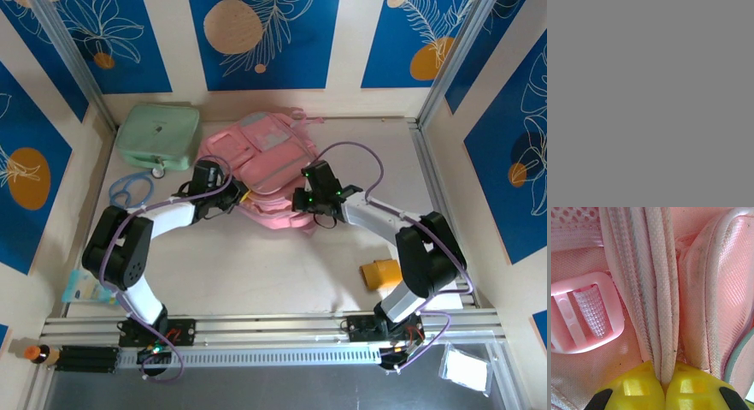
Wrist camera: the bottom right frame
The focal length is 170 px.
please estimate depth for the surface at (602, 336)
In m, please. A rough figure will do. 0.09 m
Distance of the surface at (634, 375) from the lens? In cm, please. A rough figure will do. 7 cm
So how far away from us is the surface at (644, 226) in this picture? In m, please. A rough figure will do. 0.06 m
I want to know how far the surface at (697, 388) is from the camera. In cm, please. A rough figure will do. 7 cm
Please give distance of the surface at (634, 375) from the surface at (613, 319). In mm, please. 31 mm
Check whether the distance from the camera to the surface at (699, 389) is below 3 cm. no
